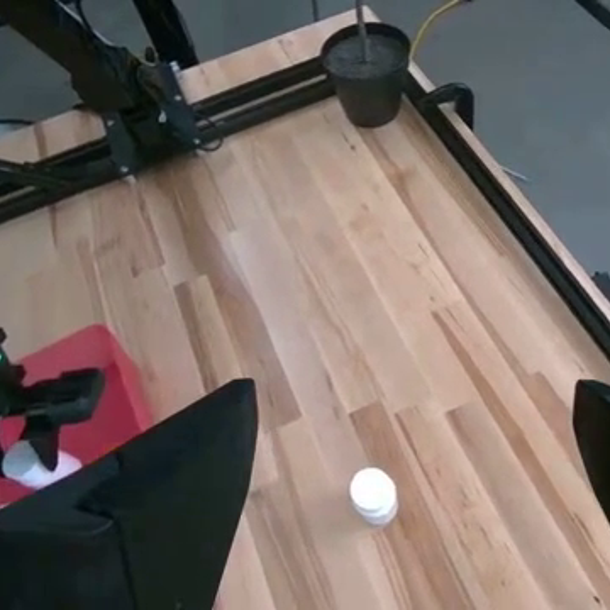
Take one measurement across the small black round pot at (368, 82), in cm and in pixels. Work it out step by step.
True span ≈ 10.0 cm
Opposite edges: (329, 74), (405, 74)
Apparent span = 405 − 329 = 76 px
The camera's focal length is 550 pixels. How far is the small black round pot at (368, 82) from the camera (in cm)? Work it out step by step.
Depth = focal length × true span / apparent span = 550 × 10.0 / 76 = 72.4 cm
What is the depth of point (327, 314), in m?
0.646
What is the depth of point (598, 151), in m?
1.862
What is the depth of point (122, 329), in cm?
66.1
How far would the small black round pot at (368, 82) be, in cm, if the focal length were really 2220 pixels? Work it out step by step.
Depth = focal length × true span / apparent span = 2220 × 10.0 / 76 = 292.1 cm
